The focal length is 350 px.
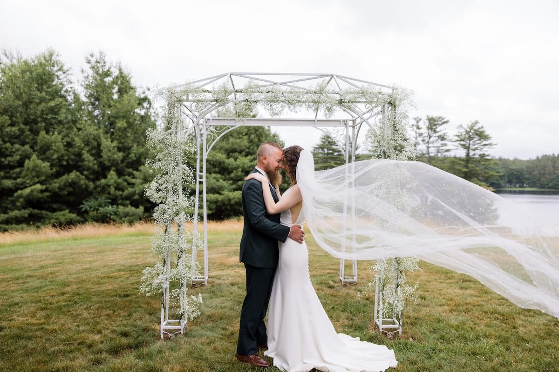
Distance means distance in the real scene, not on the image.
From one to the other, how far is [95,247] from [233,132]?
15.3 m

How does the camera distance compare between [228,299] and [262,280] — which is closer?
[262,280]

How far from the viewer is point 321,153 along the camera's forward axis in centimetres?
3081

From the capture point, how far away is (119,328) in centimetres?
456

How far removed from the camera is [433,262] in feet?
10.9

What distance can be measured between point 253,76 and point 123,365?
406 cm

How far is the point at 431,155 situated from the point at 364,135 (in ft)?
93.7

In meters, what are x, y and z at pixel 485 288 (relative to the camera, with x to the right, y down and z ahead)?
(3.88, 1.94, 6.61)

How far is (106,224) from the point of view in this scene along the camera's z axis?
1705 cm

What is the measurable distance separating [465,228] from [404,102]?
6.21 feet

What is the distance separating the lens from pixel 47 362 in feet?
12.1

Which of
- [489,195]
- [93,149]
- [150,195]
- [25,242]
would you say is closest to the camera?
[489,195]

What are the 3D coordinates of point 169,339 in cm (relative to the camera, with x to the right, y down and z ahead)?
(-136, 189, 432)

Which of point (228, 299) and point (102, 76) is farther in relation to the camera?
point (102, 76)

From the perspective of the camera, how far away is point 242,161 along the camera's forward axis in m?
22.2

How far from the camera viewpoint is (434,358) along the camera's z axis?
3760 mm

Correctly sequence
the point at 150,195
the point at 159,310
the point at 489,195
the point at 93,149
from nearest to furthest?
the point at 489,195, the point at 150,195, the point at 159,310, the point at 93,149

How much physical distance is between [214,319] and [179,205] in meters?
1.84

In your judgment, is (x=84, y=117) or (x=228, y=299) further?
(x=84, y=117)

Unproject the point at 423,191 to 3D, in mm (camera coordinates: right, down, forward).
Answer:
(1503, 61, 3664)

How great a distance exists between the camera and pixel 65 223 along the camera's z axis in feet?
63.5

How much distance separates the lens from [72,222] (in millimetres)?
19484

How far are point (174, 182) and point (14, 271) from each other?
5.85 metres
